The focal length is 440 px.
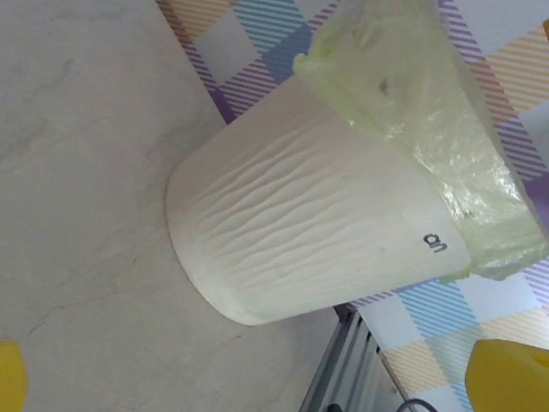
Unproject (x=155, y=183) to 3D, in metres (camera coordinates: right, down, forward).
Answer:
(-0.128, -0.024, 0.466)

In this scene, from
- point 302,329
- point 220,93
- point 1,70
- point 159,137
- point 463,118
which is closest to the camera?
point 463,118

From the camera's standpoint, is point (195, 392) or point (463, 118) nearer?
point (463, 118)

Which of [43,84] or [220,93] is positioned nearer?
[43,84]

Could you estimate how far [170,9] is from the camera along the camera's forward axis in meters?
0.715

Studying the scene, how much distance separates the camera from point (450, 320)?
0.709 m

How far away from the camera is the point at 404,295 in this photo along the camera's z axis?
72.3cm

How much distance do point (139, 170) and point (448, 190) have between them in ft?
0.980

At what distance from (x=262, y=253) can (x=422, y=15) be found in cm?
22.9

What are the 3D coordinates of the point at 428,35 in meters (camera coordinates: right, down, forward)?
(0.105, -0.117, 0.308)

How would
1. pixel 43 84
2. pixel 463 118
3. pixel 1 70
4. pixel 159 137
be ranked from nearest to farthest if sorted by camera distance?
1. pixel 463 118
2. pixel 1 70
3. pixel 43 84
4. pixel 159 137

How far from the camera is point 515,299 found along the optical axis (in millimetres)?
663

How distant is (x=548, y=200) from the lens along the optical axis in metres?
0.613

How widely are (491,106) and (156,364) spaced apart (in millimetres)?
526

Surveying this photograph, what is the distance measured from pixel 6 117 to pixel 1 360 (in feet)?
1.085

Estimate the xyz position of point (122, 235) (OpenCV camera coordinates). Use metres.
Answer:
(-0.140, 0.027, 0.398)

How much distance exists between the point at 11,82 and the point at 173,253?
21.6cm

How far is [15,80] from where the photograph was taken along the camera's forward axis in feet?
1.209

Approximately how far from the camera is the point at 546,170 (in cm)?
60.3

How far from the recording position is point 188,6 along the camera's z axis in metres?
0.703

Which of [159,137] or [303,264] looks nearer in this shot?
[303,264]

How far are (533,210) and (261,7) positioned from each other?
1.644ft

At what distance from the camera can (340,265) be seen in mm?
383
